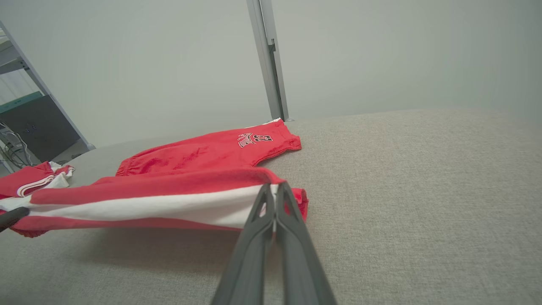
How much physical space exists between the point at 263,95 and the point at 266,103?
3.1 cm

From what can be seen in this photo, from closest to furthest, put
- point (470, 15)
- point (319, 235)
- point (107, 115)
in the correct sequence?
point (319, 235) → point (470, 15) → point (107, 115)

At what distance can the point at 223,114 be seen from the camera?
840 mm

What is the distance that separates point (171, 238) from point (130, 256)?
5.0cm

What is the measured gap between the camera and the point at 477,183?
224 mm

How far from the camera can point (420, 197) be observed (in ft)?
0.729

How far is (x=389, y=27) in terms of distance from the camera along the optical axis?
1.856ft

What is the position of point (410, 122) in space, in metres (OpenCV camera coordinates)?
(0.247, -0.082, 0.365)

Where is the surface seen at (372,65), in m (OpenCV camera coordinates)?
(0.310, -0.315, 0.631)

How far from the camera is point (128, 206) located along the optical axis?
147mm

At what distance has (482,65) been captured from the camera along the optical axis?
22.41 inches

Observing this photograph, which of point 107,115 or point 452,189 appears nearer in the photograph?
point 452,189

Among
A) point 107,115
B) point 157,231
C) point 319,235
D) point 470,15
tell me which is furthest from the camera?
point 107,115

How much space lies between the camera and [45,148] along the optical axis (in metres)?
1.666

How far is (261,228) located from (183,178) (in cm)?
9.0

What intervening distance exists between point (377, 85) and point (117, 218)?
0.746 meters

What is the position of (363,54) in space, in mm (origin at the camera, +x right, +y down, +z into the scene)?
(277, -341, 619)

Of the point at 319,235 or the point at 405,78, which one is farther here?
the point at 405,78

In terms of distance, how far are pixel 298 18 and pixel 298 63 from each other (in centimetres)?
12.1

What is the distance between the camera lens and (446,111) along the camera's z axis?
386 mm

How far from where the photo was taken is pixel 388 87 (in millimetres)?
660

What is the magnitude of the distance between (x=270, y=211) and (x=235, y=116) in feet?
2.610

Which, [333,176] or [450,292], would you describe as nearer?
[450,292]
